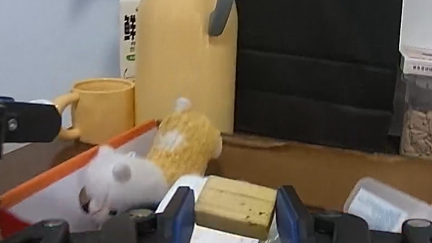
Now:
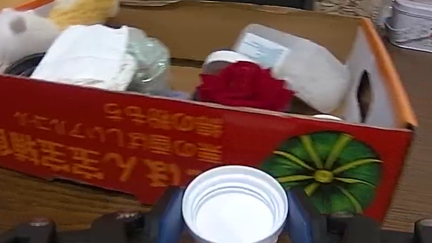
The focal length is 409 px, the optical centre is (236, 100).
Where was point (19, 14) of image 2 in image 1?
[123, 159]
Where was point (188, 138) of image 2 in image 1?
out of view
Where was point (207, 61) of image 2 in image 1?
hidden
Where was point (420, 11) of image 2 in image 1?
out of view
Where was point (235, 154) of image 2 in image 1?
out of view
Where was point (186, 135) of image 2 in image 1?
out of view
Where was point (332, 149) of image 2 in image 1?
out of view
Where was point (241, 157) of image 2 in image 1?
out of view
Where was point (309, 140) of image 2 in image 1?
out of view
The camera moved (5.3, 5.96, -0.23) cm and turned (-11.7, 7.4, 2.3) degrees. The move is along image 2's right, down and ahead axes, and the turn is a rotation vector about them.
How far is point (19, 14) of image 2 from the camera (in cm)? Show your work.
Match in image 1: (123, 159)
Lens distortion: too large to triangulate
Depth: about 29.4 cm
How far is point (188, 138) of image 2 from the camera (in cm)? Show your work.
Match in image 1: out of view, so can't triangulate
Depth: about 19.0 cm
